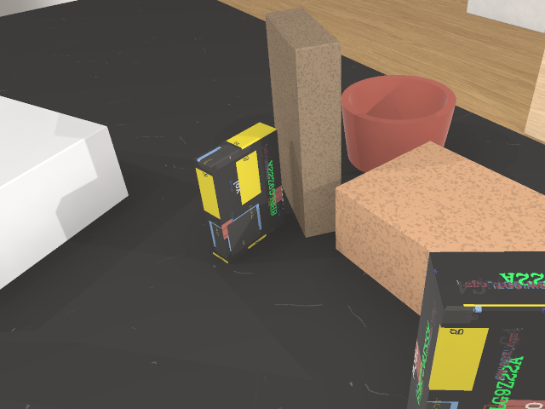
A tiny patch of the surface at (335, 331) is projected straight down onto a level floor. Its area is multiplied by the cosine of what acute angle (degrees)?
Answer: About 0 degrees
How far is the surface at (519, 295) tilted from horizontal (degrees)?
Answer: About 0 degrees
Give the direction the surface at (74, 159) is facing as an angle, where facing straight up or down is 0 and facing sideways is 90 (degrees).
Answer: About 90 degrees
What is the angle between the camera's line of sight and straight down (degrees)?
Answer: About 53 degrees
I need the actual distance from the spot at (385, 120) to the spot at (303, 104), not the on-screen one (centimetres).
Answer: About 8.1cm
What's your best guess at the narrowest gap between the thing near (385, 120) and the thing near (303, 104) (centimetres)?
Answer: About 2.6cm
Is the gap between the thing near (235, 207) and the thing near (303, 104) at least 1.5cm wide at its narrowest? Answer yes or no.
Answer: No
